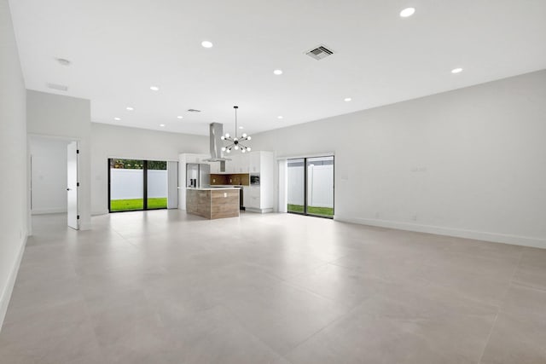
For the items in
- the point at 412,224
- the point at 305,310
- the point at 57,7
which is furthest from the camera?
the point at 412,224

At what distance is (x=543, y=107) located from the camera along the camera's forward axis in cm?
446

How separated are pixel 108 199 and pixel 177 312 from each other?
846 cm

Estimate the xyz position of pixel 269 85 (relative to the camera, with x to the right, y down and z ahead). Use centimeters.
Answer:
(-8, -202, 515)

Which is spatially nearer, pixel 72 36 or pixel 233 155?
pixel 72 36

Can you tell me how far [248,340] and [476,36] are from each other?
15.2ft

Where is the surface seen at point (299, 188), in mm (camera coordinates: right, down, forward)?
(993, 260, 9391)

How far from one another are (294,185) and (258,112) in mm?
3474

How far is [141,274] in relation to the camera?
10.4ft

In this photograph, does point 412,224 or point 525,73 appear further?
point 412,224

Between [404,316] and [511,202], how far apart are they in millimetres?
4364

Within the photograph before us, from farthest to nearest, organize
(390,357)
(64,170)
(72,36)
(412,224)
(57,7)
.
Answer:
1. (64,170)
2. (412,224)
3. (72,36)
4. (57,7)
5. (390,357)

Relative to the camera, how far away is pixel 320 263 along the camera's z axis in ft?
11.8

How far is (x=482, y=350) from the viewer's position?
1.79 m

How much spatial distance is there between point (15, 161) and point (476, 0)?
6.13 meters

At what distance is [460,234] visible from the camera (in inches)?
210

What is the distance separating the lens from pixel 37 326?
204 centimetres

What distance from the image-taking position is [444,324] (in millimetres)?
2100

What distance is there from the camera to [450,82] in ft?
16.4

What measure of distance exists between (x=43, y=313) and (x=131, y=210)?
8018mm

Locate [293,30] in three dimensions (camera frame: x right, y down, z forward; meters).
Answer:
(0.28, -2.00, 3.24)

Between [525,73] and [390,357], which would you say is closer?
[390,357]

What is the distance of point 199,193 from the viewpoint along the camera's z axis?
27.5 feet
